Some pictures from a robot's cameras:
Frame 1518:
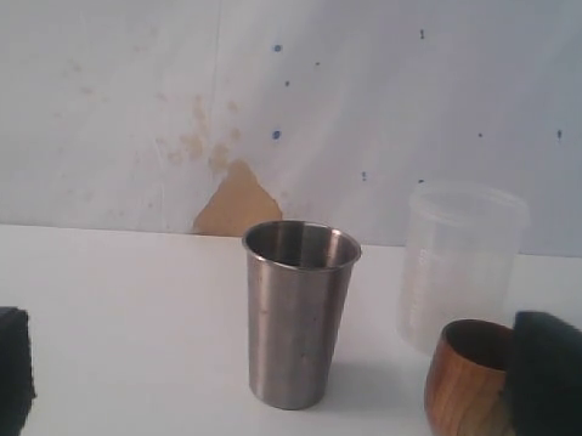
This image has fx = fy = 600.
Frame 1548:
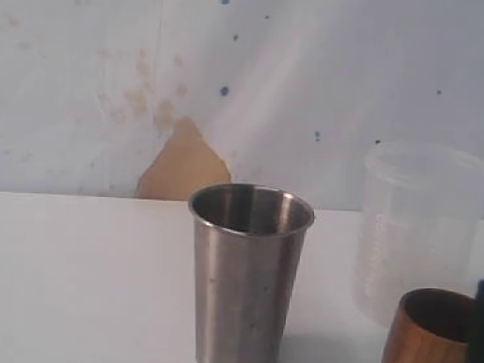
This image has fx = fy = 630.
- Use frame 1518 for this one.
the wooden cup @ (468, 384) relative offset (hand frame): right 13.2 cm, down 18.7 cm and forward 21.8 cm
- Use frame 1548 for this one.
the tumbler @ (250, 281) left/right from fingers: right 2.6 cm
